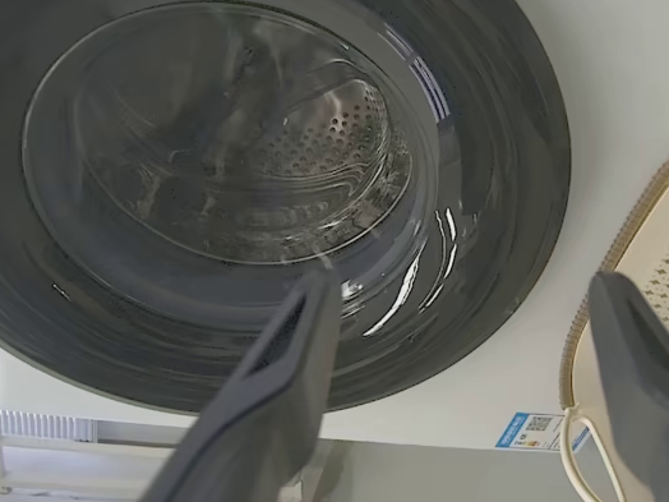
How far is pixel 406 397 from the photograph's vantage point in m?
0.646

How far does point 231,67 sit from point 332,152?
104 millimetres

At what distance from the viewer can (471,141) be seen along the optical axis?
0.430 m

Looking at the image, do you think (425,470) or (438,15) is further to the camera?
(425,470)

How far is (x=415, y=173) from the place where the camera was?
0.500 metres

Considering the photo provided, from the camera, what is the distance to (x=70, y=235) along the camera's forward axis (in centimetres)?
52.5

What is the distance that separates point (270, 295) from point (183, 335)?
0.256 ft

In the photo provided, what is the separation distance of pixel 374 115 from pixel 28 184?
0.251 meters

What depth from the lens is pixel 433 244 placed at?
503 millimetres

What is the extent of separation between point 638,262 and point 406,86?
265mm

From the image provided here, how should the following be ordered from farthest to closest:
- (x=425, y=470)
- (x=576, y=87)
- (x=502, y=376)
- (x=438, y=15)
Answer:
(x=425, y=470) → (x=502, y=376) → (x=576, y=87) → (x=438, y=15)

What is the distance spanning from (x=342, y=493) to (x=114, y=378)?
61.31 inches

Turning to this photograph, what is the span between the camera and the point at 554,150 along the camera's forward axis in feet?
1.381

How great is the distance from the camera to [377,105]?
48.0 cm

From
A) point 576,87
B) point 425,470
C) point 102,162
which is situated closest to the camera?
point 576,87

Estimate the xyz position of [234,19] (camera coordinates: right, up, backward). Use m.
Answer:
(-0.065, 0.151, -0.419)

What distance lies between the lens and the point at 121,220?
1.778 ft

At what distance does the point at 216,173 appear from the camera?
20.54 inches

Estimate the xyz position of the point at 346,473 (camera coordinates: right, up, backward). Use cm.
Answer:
(4.4, -65.6, -196.6)

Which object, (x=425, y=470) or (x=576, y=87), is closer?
(x=576, y=87)

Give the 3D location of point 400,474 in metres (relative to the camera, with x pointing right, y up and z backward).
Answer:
(0.151, -0.499, -1.463)

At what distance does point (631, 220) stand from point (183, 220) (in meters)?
0.376

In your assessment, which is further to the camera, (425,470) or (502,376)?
(425,470)
